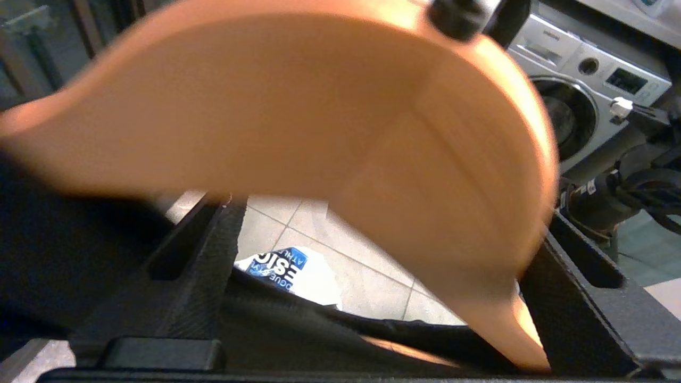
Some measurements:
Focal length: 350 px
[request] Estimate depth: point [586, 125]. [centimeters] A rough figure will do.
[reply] Depth: 122 centimeters.
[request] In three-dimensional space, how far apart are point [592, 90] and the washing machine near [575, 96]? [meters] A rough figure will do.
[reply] The distance is about 0.06 meters.
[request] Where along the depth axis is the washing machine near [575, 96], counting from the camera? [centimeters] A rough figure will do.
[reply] The depth is 118 centimeters.
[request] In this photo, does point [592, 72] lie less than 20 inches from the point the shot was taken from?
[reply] no
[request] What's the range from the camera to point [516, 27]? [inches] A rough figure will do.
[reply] About 46 inches from the camera.
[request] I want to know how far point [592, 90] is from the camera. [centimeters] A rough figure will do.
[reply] Estimated at 118 centimeters.
